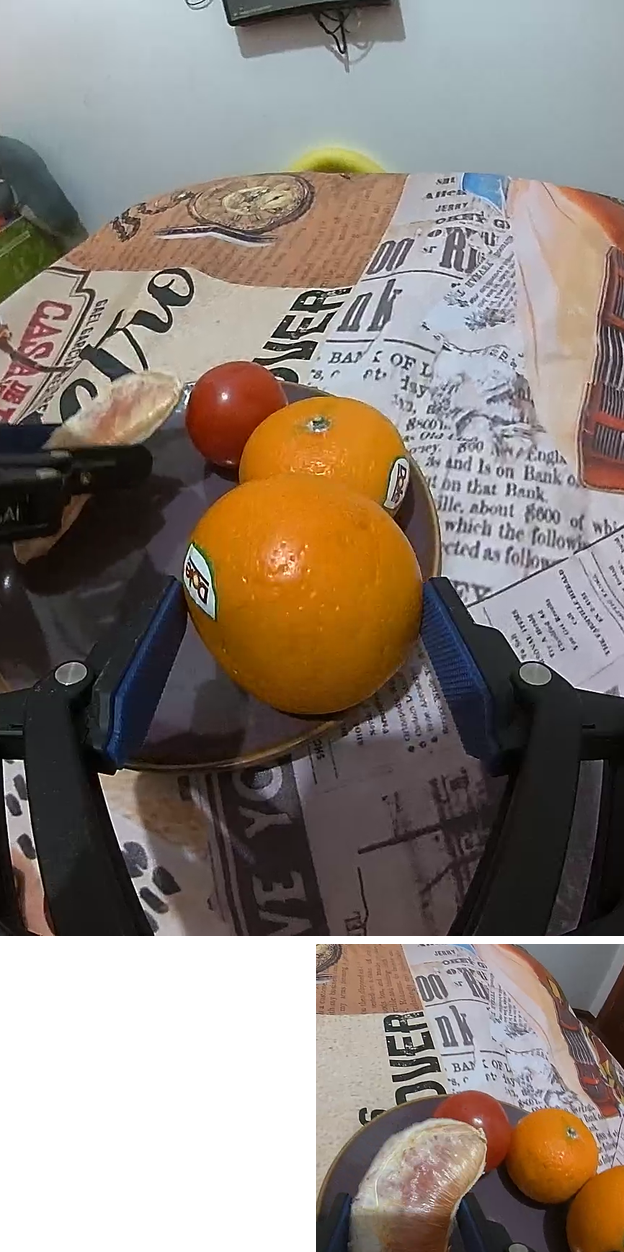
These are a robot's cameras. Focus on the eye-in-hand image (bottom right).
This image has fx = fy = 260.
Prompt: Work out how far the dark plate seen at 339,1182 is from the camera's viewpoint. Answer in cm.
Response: Approx. 11.0 centimetres.

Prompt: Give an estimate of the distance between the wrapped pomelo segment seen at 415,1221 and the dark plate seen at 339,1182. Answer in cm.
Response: Approx. 4.8 centimetres.

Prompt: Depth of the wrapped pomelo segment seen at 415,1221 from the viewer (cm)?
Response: Approx. 9.1 centimetres.

